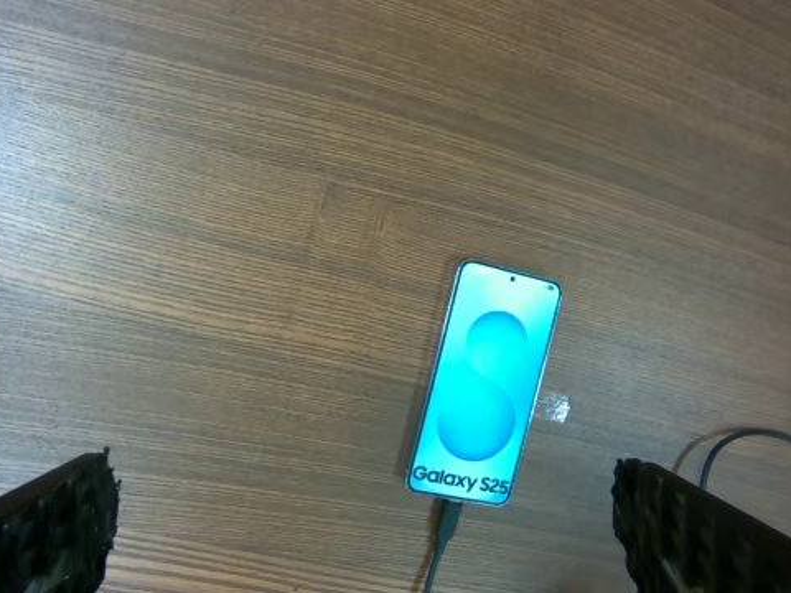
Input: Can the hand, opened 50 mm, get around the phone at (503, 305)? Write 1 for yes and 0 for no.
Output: 0
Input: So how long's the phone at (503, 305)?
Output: Approximately 146 mm.
